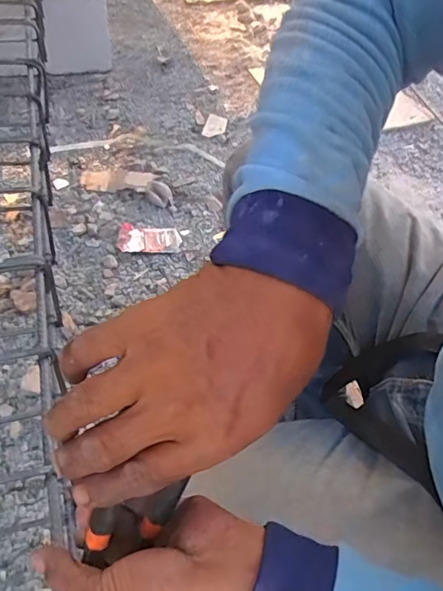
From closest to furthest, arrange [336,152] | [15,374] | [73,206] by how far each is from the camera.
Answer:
[336,152], [15,374], [73,206]

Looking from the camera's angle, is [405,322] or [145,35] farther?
[145,35]

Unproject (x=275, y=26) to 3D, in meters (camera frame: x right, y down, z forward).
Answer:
(0.188, -0.948, 1.810)

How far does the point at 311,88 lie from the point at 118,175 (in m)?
0.951

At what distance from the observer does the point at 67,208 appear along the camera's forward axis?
1072mm

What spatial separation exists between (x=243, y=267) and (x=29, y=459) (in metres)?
0.631

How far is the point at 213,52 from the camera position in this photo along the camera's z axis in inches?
63.67

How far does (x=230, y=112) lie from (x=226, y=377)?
50.47 inches

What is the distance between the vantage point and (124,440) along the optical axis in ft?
0.717

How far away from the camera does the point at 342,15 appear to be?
0.928ft

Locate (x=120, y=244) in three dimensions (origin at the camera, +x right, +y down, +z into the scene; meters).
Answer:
(-0.202, -0.099, 0.998)

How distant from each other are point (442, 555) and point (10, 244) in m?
0.905

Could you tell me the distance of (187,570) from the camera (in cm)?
25.1

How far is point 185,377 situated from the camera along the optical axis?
0.210 meters

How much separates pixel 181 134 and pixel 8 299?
2.147 feet

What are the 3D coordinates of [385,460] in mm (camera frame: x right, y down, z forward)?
(142, 144, 425)

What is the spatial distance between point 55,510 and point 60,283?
617 millimetres

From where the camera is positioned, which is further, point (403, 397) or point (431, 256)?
point (431, 256)

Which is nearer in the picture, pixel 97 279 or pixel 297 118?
pixel 297 118

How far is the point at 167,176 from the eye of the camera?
3.809ft

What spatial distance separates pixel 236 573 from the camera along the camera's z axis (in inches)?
9.78

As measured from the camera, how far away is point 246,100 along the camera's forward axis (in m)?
1.436

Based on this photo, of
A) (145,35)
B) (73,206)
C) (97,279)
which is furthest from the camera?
(145,35)
